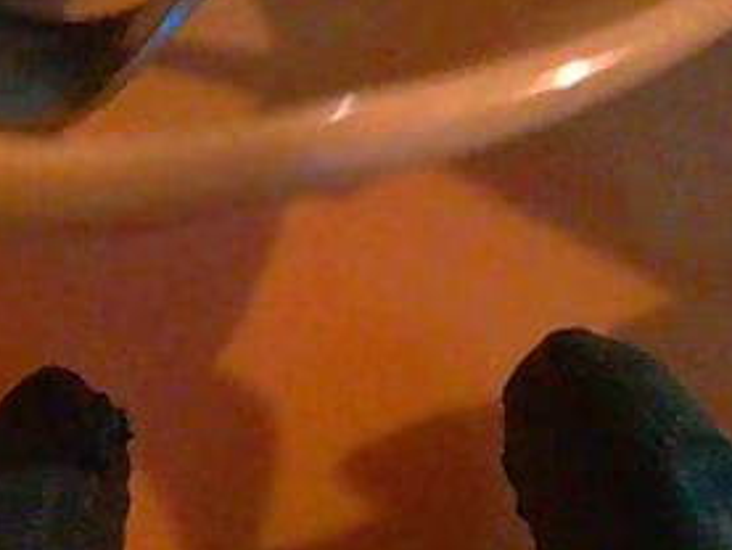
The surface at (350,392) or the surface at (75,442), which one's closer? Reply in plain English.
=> It's the surface at (75,442).
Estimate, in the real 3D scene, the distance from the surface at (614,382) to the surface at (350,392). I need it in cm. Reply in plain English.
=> Roughly 4.3 cm in a straight line.
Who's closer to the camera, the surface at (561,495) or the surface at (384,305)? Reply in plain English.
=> I'd say the surface at (561,495).
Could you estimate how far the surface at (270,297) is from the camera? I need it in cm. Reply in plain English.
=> It's roughly 13.0 cm from the lens.
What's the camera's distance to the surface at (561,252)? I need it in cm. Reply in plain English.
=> Somewhere near 13.9 cm.
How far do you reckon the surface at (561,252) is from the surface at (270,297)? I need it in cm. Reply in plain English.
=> About 3.7 cm.
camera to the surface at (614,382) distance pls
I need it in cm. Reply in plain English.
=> Estimated at 8.7 cm.
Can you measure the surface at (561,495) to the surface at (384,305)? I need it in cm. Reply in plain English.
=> Approximately 4.6 cm.
